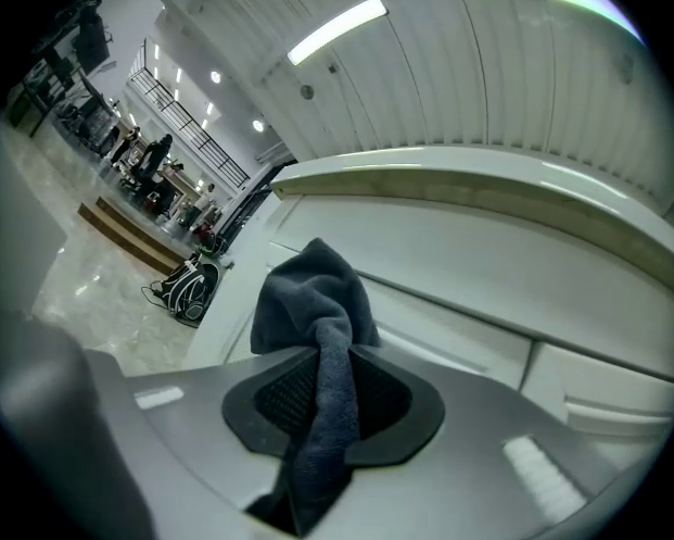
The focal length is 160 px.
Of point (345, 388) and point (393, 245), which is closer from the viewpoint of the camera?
point (345, 388)

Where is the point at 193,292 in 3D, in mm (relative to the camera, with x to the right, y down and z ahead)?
(-906, 149, 836)

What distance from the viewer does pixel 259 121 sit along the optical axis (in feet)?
11.877

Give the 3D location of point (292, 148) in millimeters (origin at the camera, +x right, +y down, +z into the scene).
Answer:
(-758, -2056, 2323)

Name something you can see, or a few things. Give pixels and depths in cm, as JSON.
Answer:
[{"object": "cloth", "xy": [312, 308], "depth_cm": 10.7}, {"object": "door", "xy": [452, 330], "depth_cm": 8.7}]

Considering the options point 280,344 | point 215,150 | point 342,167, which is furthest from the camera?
point 215,150

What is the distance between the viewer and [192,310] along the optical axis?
845 mm

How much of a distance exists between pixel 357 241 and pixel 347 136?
8.716 feet

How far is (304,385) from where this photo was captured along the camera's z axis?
8.3 centimetres

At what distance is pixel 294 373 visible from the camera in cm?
7.5

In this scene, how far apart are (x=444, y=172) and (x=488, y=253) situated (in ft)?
0.237

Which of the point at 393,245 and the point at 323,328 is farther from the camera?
the point at 393,245

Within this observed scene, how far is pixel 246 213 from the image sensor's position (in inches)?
167.78

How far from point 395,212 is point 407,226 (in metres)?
0.021

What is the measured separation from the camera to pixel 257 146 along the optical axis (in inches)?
178.74

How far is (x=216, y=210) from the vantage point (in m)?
4.888

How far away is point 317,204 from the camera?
20.4 cm

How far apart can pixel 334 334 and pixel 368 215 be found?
4.58 inches
